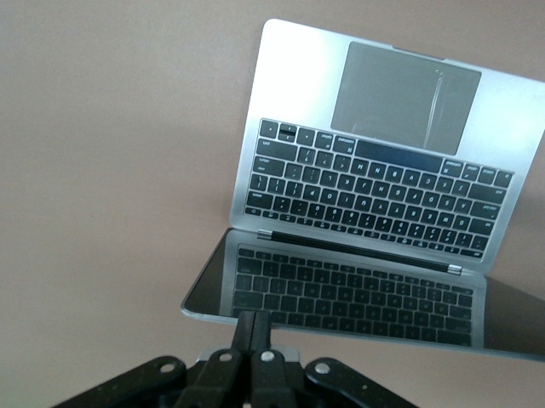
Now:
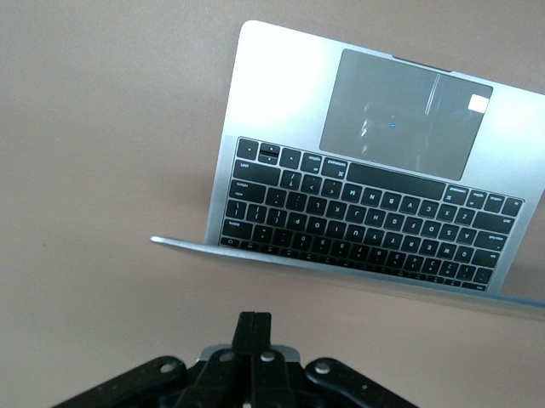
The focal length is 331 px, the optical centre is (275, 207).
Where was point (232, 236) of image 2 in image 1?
[255, 206]
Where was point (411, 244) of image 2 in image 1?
[413, 213]
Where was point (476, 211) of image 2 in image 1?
[471, 183]
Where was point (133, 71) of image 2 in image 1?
[172, 64]
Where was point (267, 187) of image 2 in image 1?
[286, 162]
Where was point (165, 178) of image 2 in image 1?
[197, 155]
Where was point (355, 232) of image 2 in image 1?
[363, 202]
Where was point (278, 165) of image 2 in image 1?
[295, 142]
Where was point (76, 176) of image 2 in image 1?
[121, 154]
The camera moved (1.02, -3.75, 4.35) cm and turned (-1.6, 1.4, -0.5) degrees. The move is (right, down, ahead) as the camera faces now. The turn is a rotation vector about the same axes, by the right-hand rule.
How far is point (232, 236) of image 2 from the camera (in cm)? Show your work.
In image 1: (255, 206)
Lens distortion: small
Without the rotation = (255, 206) rotated by (1.6, -1.4, 0.5) degrees = (247, 197)
Parallax in y = 197 − 236 = -39 px
Pixels from centre = 197 − 207 = -10 px
Depth = (focal length × move down − pixels from centre × move ahead) / parallax = (331 × (-3.75) − (-10) × 4.35) / (-39) = (-1241.25 − (-43.5)) / (-39) = -1197.75 / (-39) = 30.7 cm
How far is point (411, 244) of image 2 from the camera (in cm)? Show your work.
In image 1: (413, 213)
Lens distortion: small
Without the rotation = (413, 213) rotated by (1.6, -1.4, 0.5) degrees = (404, 205)
Parallax in y = 205 − 244 = -39 px
Pixels from centre = 205 − 207 = -2 px
Depth = (focal length × move down − pixels from centre × move ahead) / parallax = (331 × (-3.75) − (-2) × 4.35) / (-39) = (-1241.25 − (-8.7)) / (-39) = -1232.55 / (-39) = 31.6 cm
